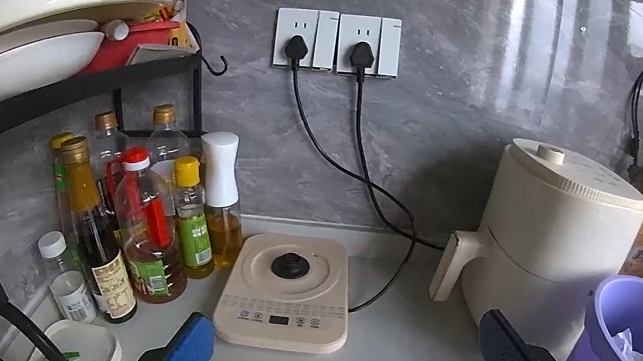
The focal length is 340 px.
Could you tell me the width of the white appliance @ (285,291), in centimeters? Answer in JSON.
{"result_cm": 16.9}
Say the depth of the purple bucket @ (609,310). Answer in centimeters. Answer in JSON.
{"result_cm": 30.8}
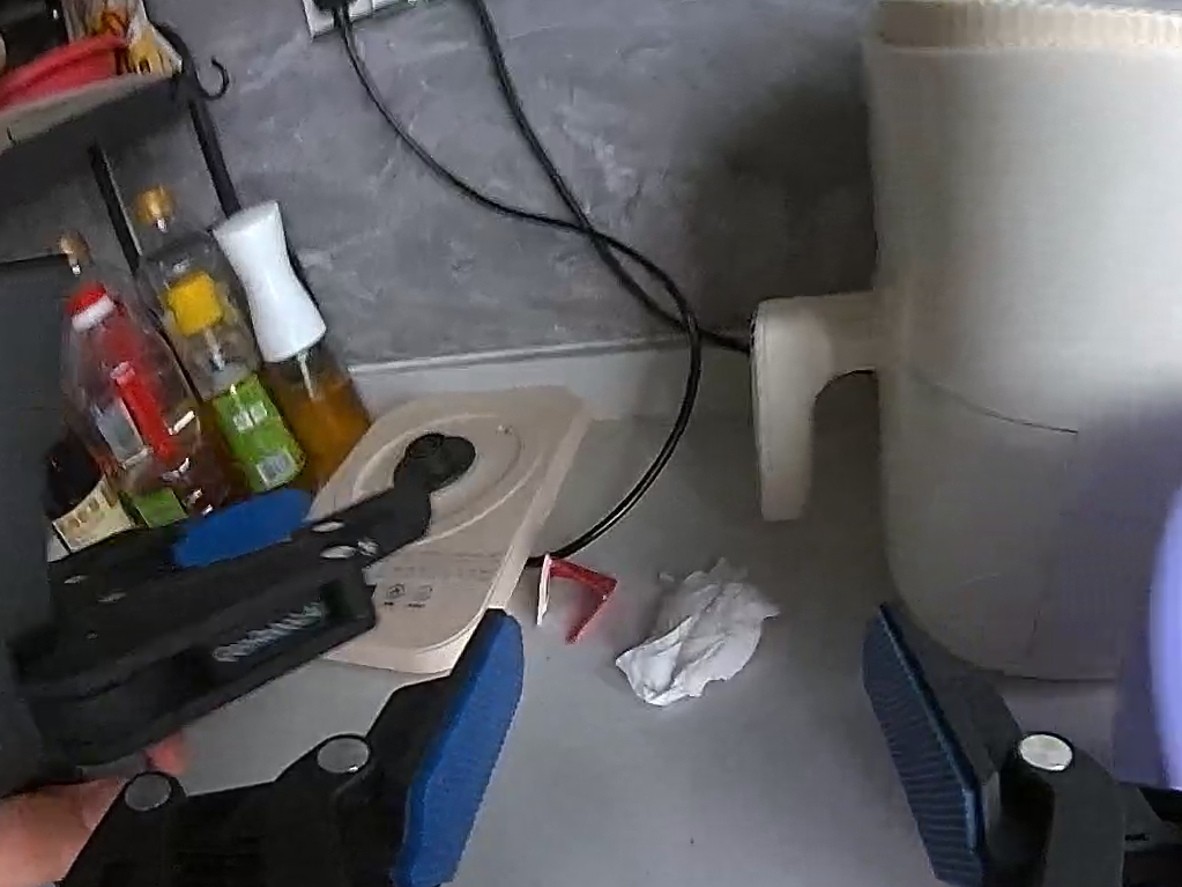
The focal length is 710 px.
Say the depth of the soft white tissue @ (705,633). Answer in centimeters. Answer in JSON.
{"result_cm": 29.5}
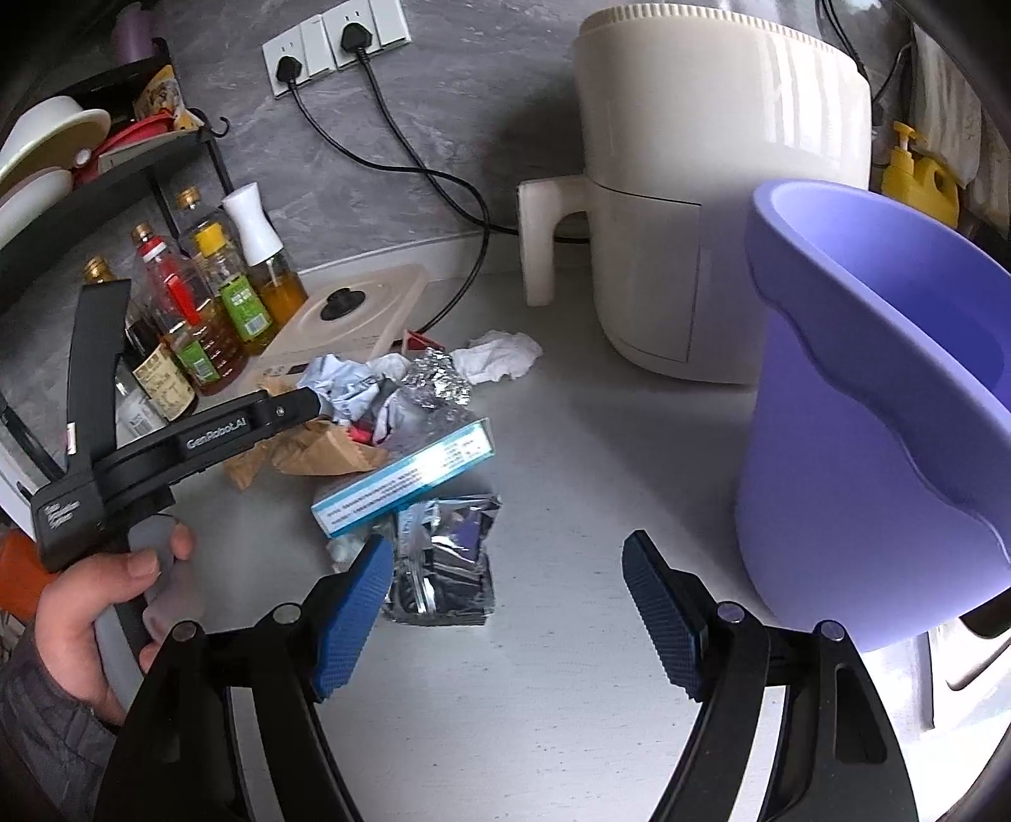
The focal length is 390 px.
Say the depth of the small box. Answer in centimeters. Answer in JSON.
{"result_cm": 19.1}
